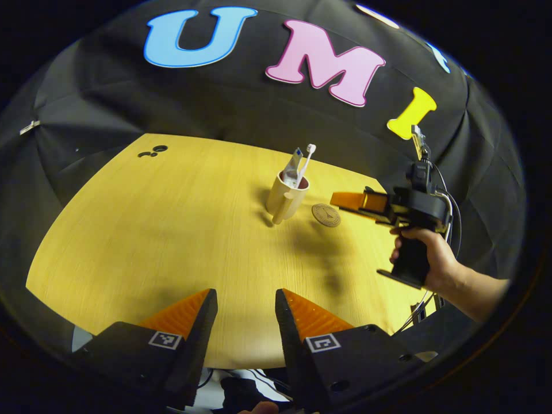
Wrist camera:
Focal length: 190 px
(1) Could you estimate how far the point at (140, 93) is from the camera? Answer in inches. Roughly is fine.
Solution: 15
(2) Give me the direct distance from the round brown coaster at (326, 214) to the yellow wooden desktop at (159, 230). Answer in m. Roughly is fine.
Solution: 0.42
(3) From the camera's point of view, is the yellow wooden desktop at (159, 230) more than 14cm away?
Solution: yes
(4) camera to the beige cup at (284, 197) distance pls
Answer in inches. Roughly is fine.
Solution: 14
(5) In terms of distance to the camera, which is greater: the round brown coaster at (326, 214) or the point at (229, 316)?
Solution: round brown coaster at (326, 214)
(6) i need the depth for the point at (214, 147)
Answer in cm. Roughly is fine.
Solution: 61
